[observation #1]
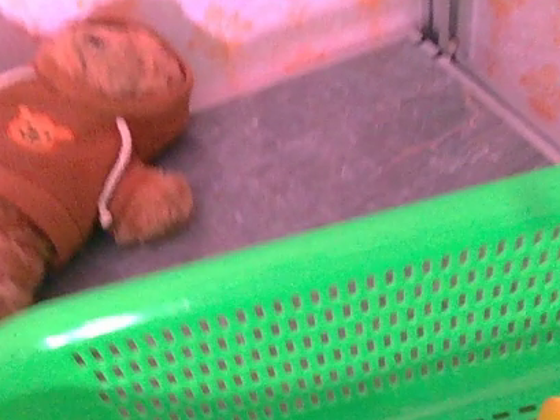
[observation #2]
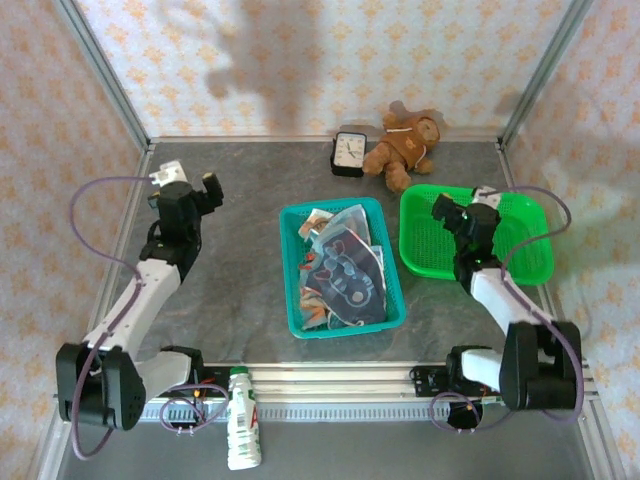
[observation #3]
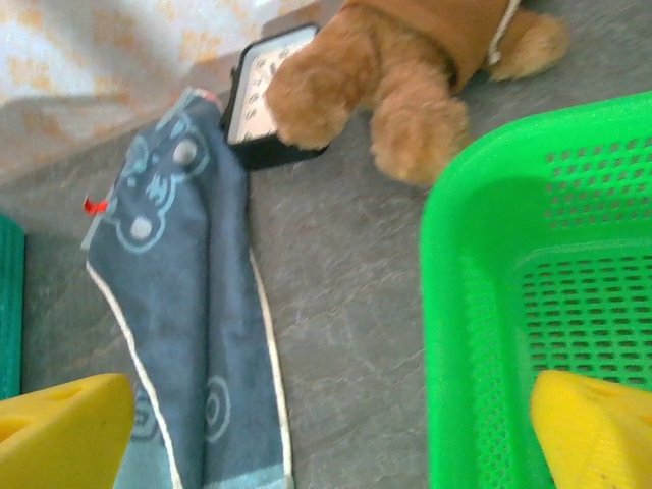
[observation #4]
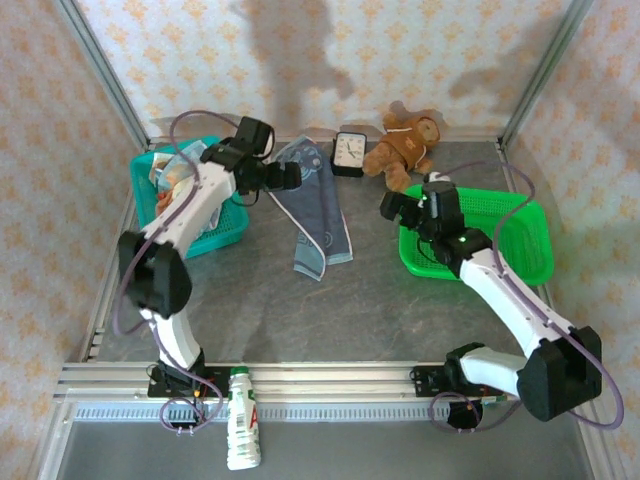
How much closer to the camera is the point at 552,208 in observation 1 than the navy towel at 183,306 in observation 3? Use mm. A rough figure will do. 160 millimetres
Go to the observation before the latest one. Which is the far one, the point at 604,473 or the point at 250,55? the point at 250,55
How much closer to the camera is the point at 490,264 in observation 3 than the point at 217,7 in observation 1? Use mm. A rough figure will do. 204 millimetres
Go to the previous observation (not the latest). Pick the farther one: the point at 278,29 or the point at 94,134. the point at 94,134
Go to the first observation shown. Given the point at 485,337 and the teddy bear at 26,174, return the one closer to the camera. the point at 485,337
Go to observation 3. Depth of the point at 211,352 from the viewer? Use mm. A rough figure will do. 342 millimetres
